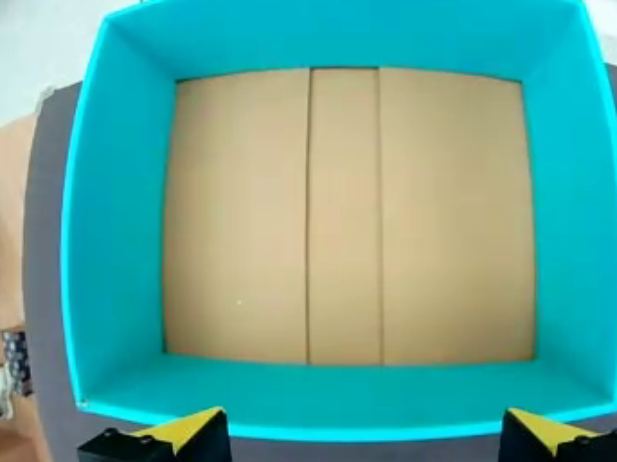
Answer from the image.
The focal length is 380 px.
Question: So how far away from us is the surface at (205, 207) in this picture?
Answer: The camera is 35.5 cm from the surface at (205, 207).

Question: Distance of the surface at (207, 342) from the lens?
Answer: Around 34.2 cm.

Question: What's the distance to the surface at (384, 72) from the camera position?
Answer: Looks like 34.1 cm.

